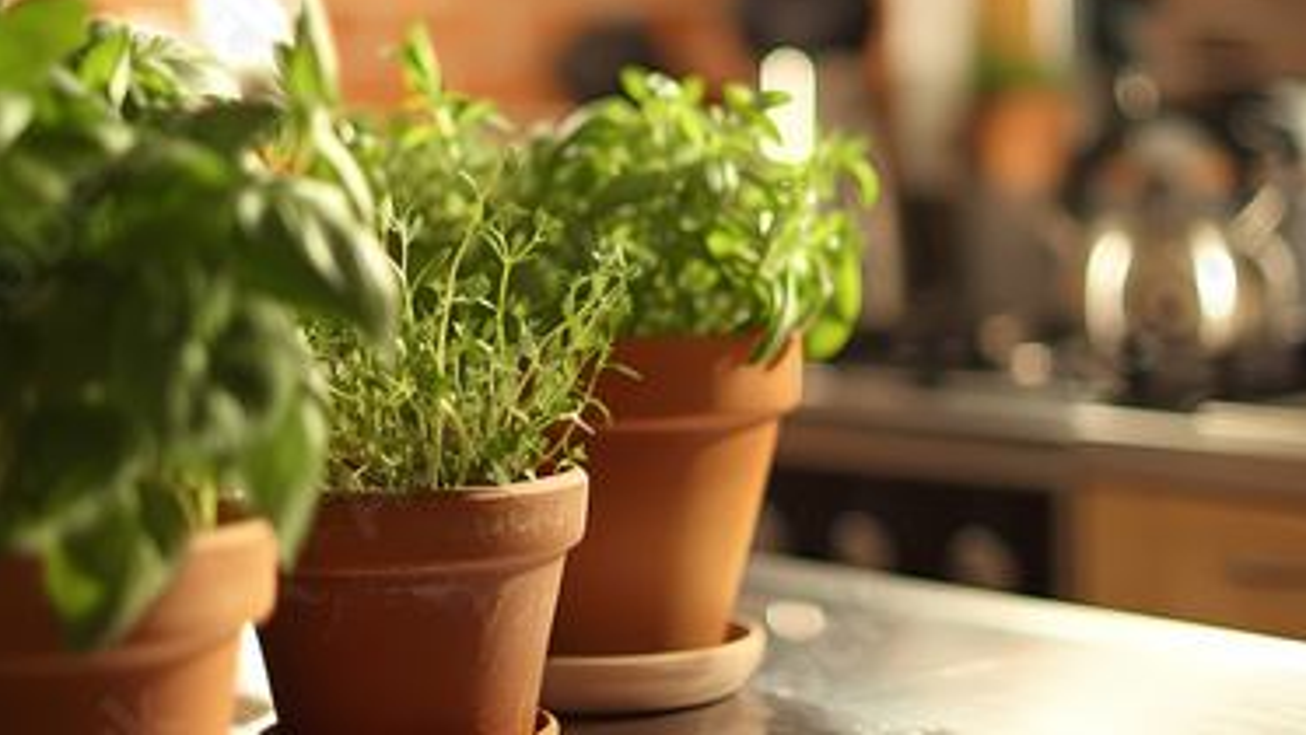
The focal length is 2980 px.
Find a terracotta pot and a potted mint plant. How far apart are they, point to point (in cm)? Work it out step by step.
Terracotta pot: at (674, 491), depth ~ 118.6 cm
Potted mint plant: at (695, 337), depth ~ 118.3 cm
Difference across the image ~ 6.2 cm
Depth difference = 118.6 - 118.3 = 0.3 cm
Total distance = sqrt(difference across the image**2 + depth difference**2) = sqrt(6.2**2 + 0.3**2) = 6.2 cm
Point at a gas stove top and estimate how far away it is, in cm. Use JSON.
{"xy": [1157, 376], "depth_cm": 227.4}
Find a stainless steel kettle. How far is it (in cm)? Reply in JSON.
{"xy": [1181, 246], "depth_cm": 239.6}
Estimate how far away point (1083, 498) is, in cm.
214.5
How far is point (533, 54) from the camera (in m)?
2.942
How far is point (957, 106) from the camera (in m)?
2.857
